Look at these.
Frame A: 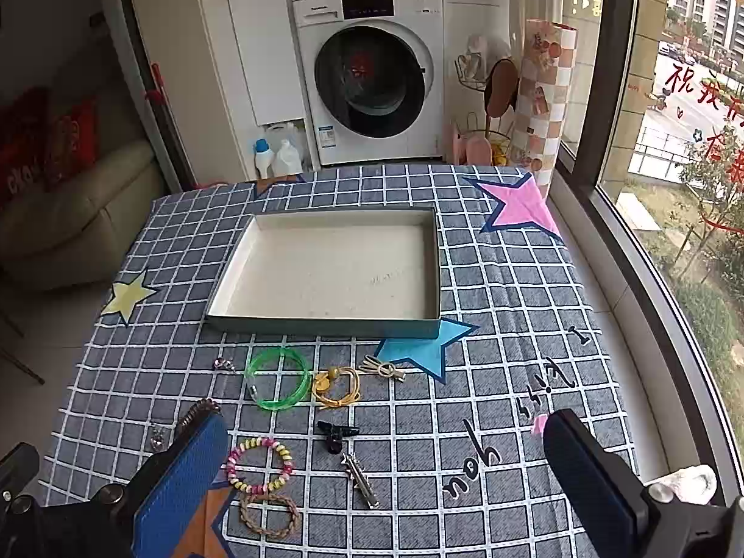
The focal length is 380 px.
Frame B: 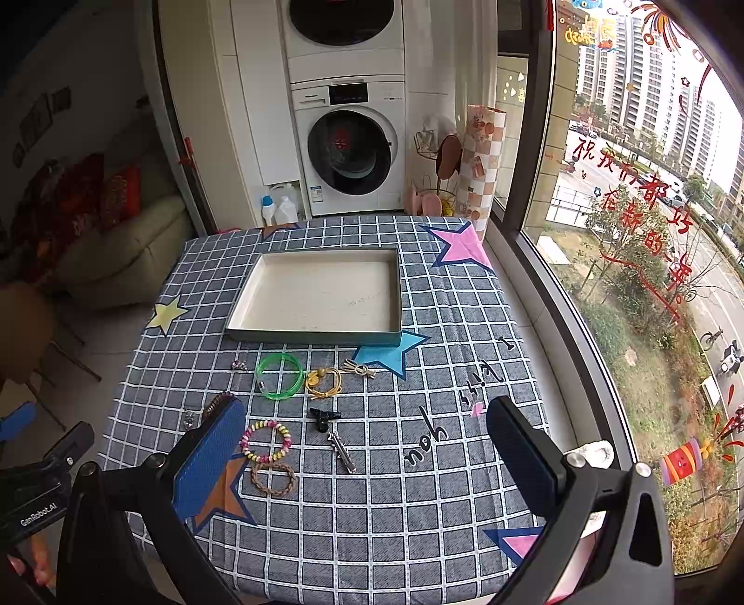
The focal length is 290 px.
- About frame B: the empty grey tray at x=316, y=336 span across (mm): 304
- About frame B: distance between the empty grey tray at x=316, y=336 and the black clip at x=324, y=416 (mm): 130
